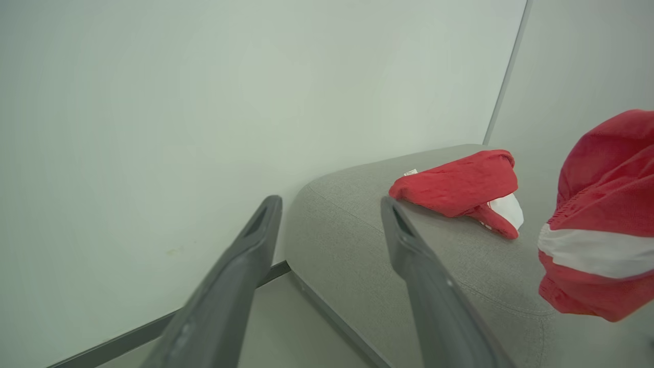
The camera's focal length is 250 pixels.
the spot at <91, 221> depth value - 40.2 cm.
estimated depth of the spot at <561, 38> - 105.3 cm.
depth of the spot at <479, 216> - 44.0 cm.
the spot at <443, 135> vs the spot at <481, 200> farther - The spot at <443, 135>.
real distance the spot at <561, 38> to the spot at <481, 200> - 125.0 cm.
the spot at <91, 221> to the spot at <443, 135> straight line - 125.6 cm.
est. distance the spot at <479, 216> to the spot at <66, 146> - 67.1 cm.
